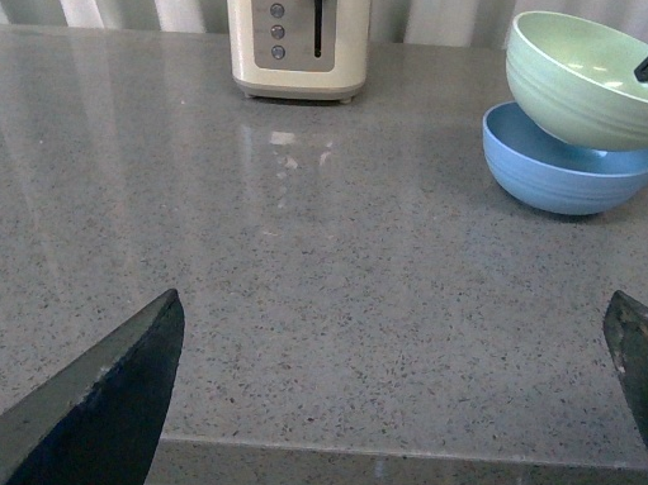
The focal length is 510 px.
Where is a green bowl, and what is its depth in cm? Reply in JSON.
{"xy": [572, 109], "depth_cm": 32.8}
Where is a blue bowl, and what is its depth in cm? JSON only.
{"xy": [558, 176], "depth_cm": 34.5}
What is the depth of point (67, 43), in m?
0.735
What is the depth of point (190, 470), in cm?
22.8
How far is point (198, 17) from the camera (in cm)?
78.5
